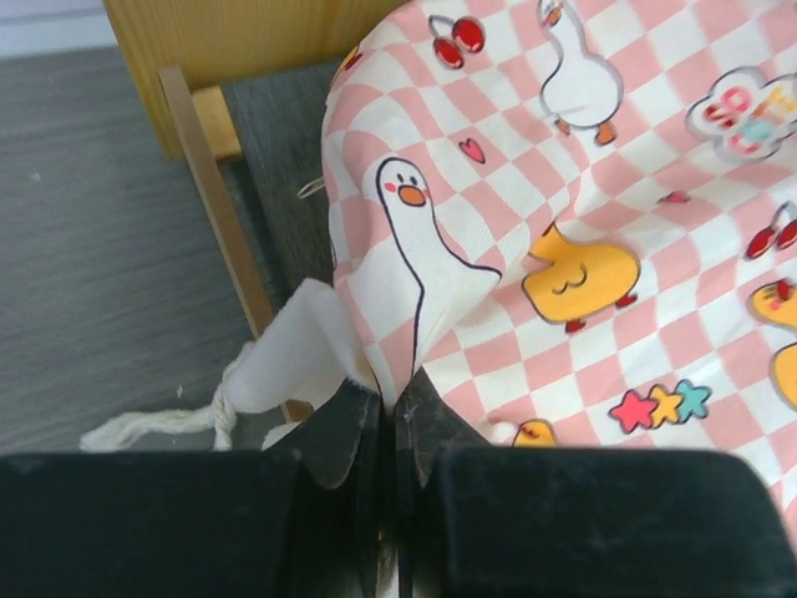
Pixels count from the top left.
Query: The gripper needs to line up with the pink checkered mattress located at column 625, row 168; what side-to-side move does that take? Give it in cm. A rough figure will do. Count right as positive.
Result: 9
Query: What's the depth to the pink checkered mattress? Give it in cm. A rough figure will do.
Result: 19
